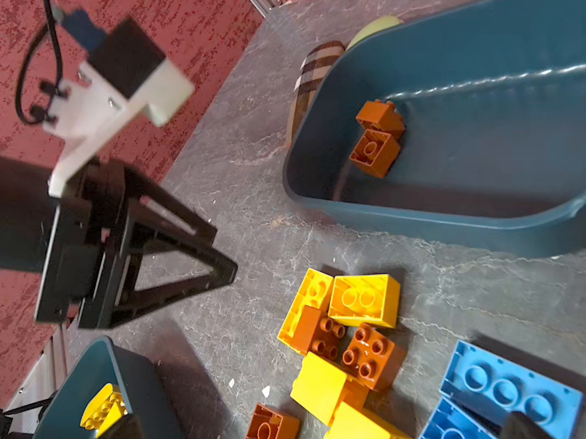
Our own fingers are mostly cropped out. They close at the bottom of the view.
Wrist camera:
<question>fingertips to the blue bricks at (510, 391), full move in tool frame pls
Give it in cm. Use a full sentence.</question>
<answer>The TCP reaches the blue bricks at (510, 391) after a tool-frame translation of 10.7 centimeters right, 7.5 centimeters down and 7.6 centimeters forward.</answer>
